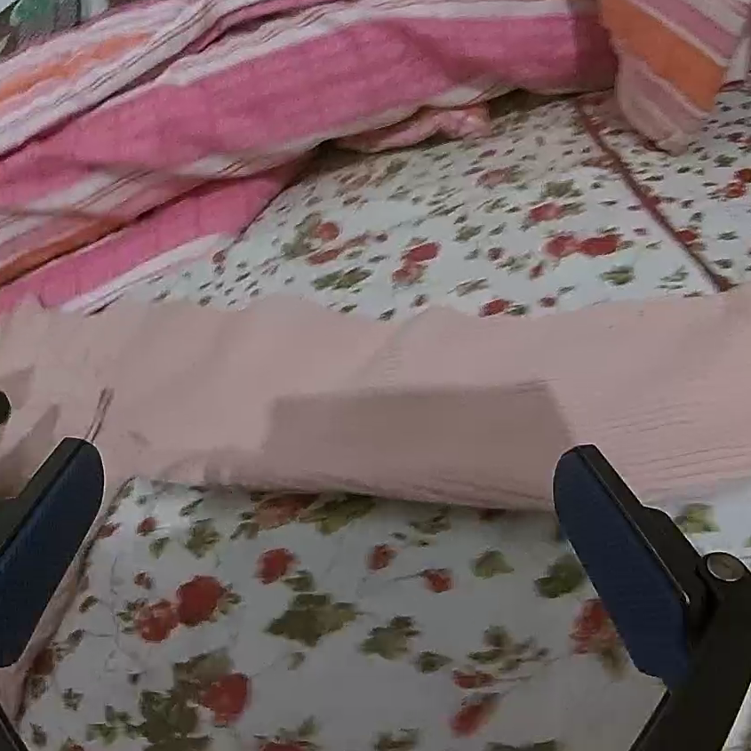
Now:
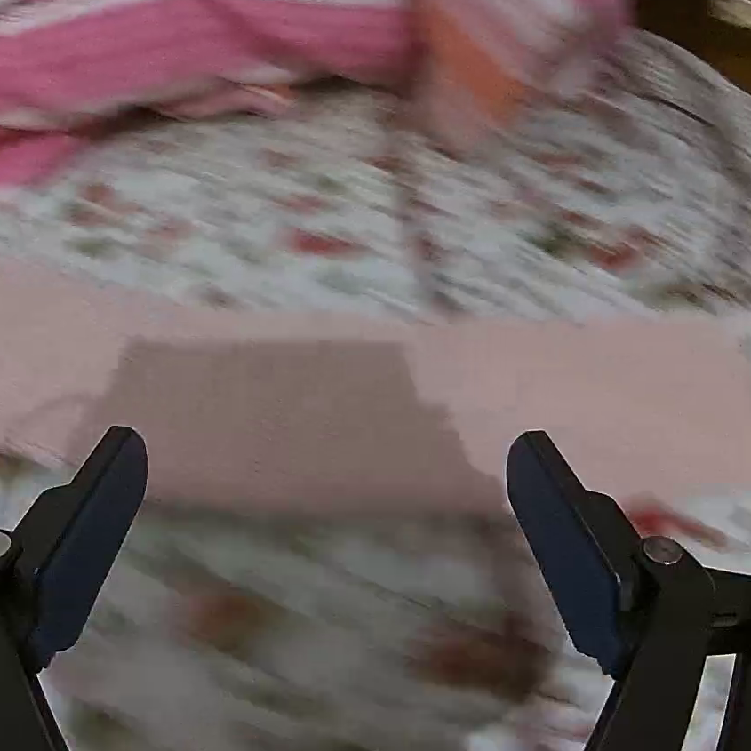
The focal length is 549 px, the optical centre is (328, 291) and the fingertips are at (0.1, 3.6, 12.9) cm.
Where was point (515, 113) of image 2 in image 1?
[713, 98]
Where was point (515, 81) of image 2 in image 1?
[717, 67]
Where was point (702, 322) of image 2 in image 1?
out of view
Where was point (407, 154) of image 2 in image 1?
[620, 153]
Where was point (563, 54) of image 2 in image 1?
[743, 36]
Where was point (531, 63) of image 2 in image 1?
[730, 48]
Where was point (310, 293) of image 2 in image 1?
[588, 288]
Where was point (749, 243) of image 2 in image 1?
out of view
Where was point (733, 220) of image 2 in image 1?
out of view
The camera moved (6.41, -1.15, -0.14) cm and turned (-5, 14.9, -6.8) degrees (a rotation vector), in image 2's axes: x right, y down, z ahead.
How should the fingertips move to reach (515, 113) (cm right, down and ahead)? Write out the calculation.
Same point in image 1: (713, 98)
Lens distortion: too large to triangulate
Depth ≈ 28.7 cm
Right of the camera ≈ 10.6 cm
Down from the camera ≈ -10.1 cm
Offset = (right, down, depth) − fingertips = (10.6, -10.1, 28.7) − (0.1, 3.6, 12.9) = (10.5, -13.7, 15.8) cm
Between the fingers? no
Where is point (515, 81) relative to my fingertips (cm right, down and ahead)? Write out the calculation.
Same point in image 1: (717, 67)
Lens distortion: too large to triangulate
Depth ≈ 27.2 cm
Right of the camera ≈ 10.2 cm
Down from the camera ≈ -11.5 cm
Offset = (right, down, depth) − fingertips = (10.2, -11.5, 27.2) − (0.1, 3.6, 12.9) = (10.1, -15.1, 14.3) cm
Between the fingers? no
